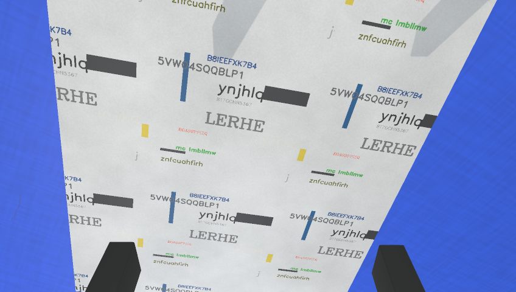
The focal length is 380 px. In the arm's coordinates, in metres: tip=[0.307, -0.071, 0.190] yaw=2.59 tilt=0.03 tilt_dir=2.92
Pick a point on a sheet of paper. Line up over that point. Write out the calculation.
Sheet of paper: at (246, 131)
Where the gripper would land: (254, 127)
Offset right in the picture: about -0.004 m
Offset up in the picture: about -0.003 m
Picture right, in the arm's axes = (cos(yaw), sin(yaw)) = (cos(2.59), sin(2.59)) = (-0.852, 0.524)
Picture up, in the arm's axes = (-sin(yaw), cos(yaw)) = (-0.524, -0.852)
Move = offset right * picture right + offset up * picture up = -0.004 * (-0.852, 0.524) + (-0.003) * (-0.524, -0.852) = (0.005, 0.000) m
Target = tip + move = (0.307, -0.071) + (0.005, 0.000) = (0.312, -0.071) m
Distance to move = sqrt(0.005^2 + 0.000^2) = 0.005 m
Lined up before the move (within 0.02 m)? 0.005 < 0.02, so yes
